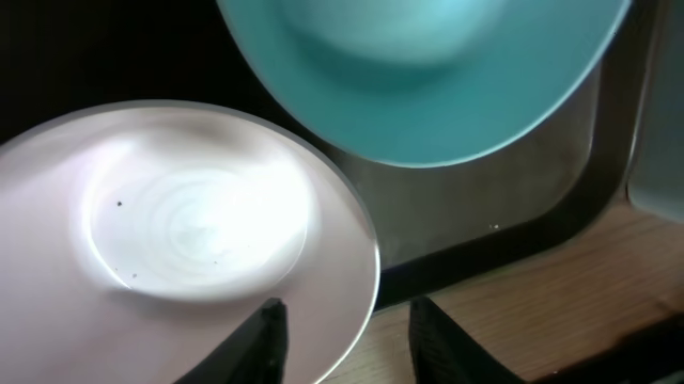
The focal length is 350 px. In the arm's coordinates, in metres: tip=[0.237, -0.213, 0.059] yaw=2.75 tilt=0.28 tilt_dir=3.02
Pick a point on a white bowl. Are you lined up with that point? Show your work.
White bowl: at (184, 217)
Going straight down, the gripper lands at: (304, 219)
Offset right in the image: about -0.048 m
Offset up in the image: about 0.004 m
Image right, in the arm's axes = (cos(yaw), sin(yaw)) = (cos(2.75), sin(2.75)) = (-0.924, 0.382)
Image up, in the arm's axes = (-sin(yaw), cos(yaw)) = (-0.382, -0.924)
Move = offset right * image right + offset up * image up = -0.048 * (-0.924, 0.382) + 0.004 * (-0.382, -0.924) = (0.043, -0.022) m
Target = tip + move = (0.237, -0.213) + (0.043, -0.022) = (0.280, -0.235) m
Length of the move = sqrt(0.043^2 + (-0.022)^2) = 0.048 m
Lined up (within 0.02 m)? 0.048 >= 0.02, so no
